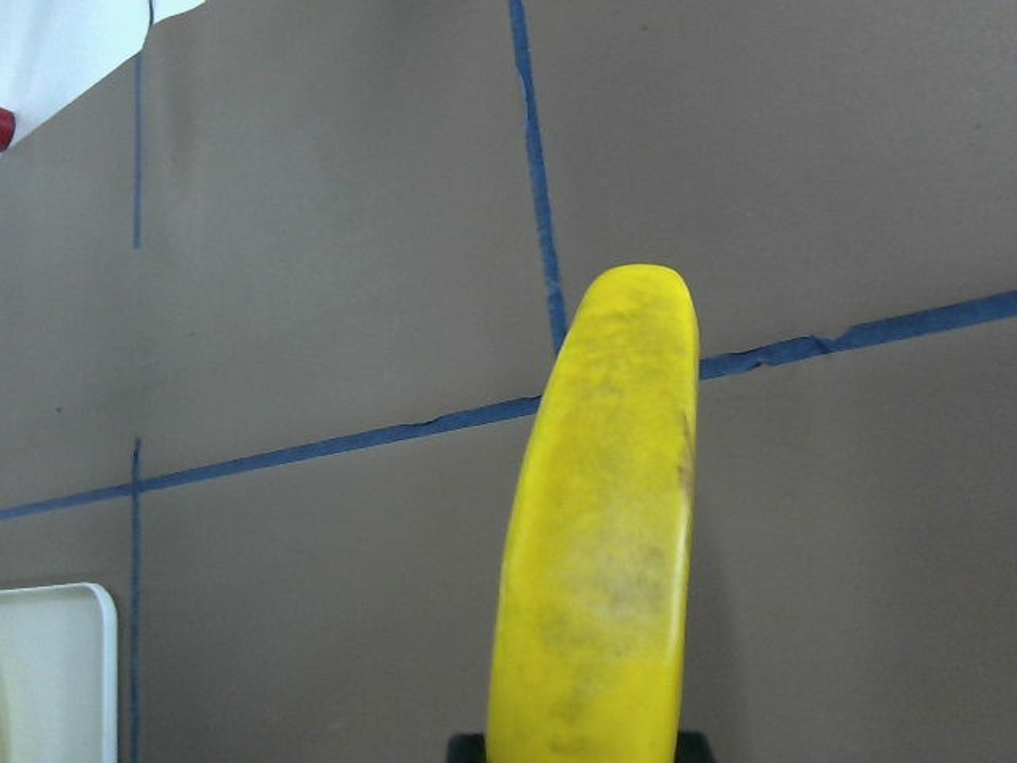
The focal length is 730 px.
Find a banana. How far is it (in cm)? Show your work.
Location: (595, 565)
Endpoints: (513, 510), (689, 521)
Span in pixels = √((689 − 513)² + (521 − 510)²) = 176 px
Real span ≈ 3.3 cm
Depth = focal length × real span / span in pixels = 730 × 3.3 / 176 = 13.7 cm
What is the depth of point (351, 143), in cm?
50.2
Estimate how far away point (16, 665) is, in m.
0.658
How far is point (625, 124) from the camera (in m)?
0.389
